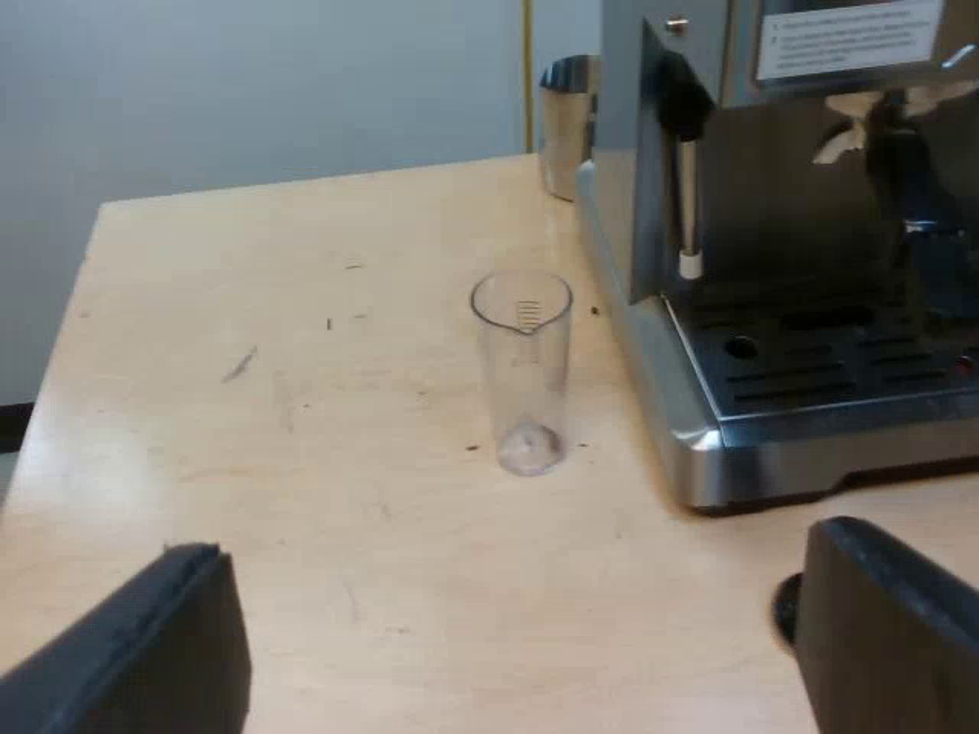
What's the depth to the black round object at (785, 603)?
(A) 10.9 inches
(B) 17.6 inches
B
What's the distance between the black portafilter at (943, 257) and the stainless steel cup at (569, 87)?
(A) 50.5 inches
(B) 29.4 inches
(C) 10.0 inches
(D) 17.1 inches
D
